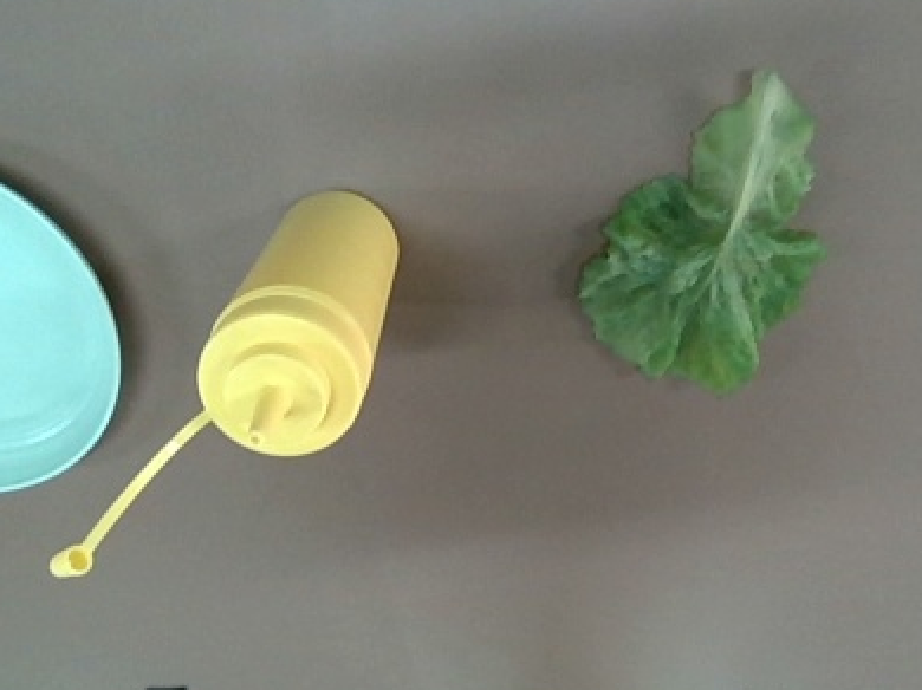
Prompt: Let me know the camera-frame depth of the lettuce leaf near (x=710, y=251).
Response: 476 millimetres

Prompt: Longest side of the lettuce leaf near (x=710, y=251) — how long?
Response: 161 millimetres

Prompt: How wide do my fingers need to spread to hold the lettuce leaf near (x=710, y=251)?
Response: 104 millimetres

